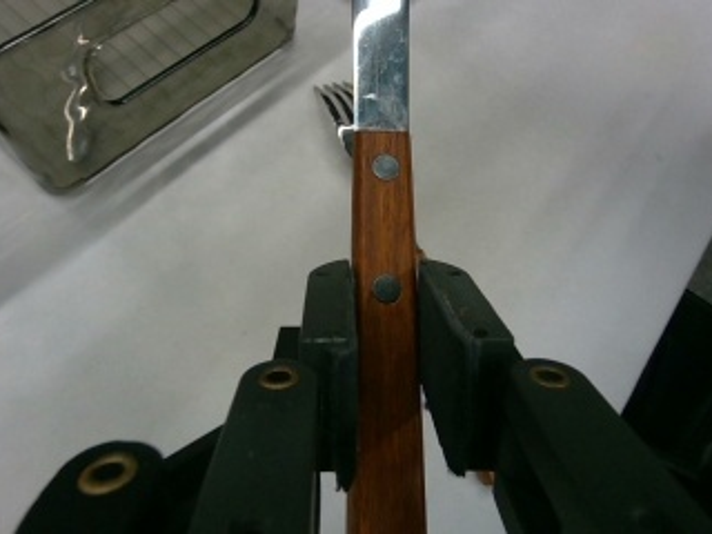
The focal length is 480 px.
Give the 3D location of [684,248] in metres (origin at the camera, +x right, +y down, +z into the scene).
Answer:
(0.171, -0.010, 0.254)

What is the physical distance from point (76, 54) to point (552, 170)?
0.728 feet

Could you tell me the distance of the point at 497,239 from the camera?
0.769 ft

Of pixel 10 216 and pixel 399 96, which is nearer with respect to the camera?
pixel 399 96

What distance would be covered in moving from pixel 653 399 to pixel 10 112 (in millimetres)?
279

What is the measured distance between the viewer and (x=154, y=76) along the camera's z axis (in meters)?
0.195

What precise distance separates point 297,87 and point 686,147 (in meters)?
0.227

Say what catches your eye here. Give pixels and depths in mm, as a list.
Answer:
- knife (386, 256): 89 mm

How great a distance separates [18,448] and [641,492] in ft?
0.630

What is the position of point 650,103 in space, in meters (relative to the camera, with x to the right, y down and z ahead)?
(0.177, -0.098, 0.292)

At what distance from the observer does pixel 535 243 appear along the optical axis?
238 millimetres

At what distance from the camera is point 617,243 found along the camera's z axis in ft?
0.811

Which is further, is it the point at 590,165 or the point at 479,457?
the point at 590,165

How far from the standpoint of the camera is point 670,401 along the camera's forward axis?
222 mm

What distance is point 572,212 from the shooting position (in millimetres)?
249

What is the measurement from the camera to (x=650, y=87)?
0.298m

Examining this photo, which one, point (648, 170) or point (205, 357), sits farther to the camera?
point (648, 170)

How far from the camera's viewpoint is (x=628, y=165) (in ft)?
0.883
